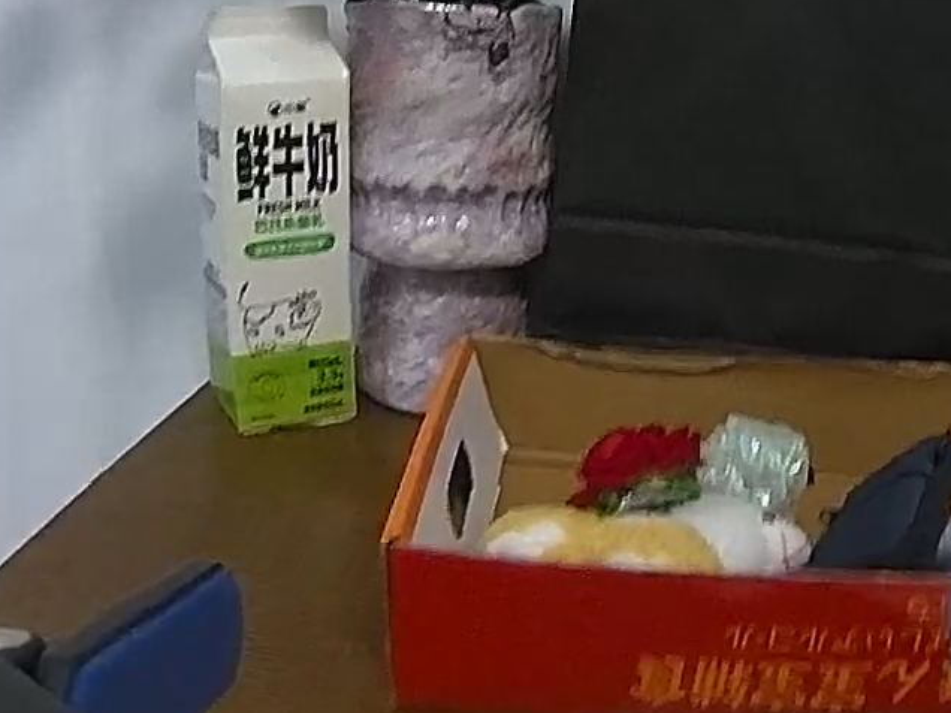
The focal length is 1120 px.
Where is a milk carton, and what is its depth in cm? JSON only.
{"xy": [268, 78], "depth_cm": 55.6}
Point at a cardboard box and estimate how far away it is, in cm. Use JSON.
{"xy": [483, 639], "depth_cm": 36.7}
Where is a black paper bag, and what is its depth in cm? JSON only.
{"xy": [791, 118], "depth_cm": 57.9}
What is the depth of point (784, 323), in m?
0.604
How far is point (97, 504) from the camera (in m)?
0.504
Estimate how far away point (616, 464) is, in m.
0.431
